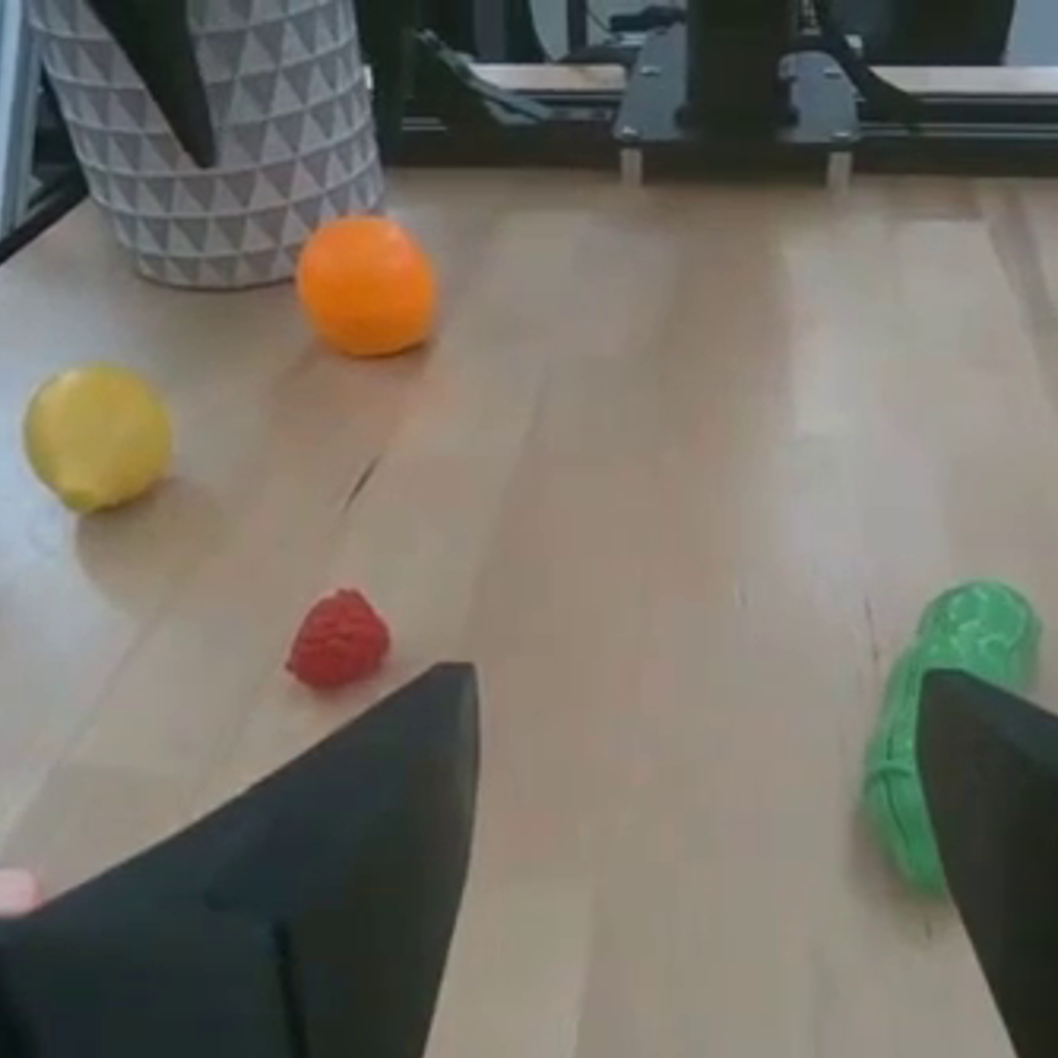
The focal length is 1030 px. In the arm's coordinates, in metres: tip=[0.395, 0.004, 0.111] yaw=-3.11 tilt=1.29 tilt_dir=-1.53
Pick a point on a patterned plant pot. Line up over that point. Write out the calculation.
Patterned plant pot: pixel (216, 223)
Spot straight below the gripper: below the picture
Offset right in the picture ≈ -0.180 m
Offset up in the picture ≈ 0.362 m
Picture right, in the arm's axes = (cos(yaw), sin(yaw)) = (cos(-3.11), sin(-3.11)) = (-1.000, -0.032)
Picture up, in the arm's axes = (-sin(yaw), cos(yaw)) = (0.032, -1.000)
Move = offset right * picture right + offset up * picture up = -0.180 * (-1.000, -0.032) + 0.362 * (0.032, -1.000) = (0.192, -0.356) m
Target = tip + move = (0.395, 0.004) + (0.192, -0.356) = (0.587, -0.352) m
Length of the move = sqrt(0.192^2 + (-0.356)^2) = 0.404 m
Already lined up (within 0.02 m)? 0.404 >= 0.02, so no
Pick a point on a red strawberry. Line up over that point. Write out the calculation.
Red strawberry: pixel (343, 635)
Spot straight below the gripper: below the picture
Offset right in the picture ≈ -0.083 m
Offset up in the picture ≈ 0.131 m
Picture right, in the arm's axes = (cos(yaw), sin(yaw)) = (cos(-3.11), sin(-3.11)) = (-1.000, -0.032)
Picture up, in the arm's axes = (-sin(yaw), cos(yaw)) = (0.032, -1.000)
Move = offset right * picture right + offset up * picture up = -0.083 * (-1.000, -0.032) + 0.131 * (0.032, -1.000) = (0.087, -0.128) m
Target = tip + move = (0.395, 0.004) + (0.087, -0.128) = (0.482, -0.124) m
Length of the move = sqrt(0.087^2 + (-0.128)^2) = 0.155 m
Already lined up (within 0.02 m)? 0.155 >= 0.02, so no
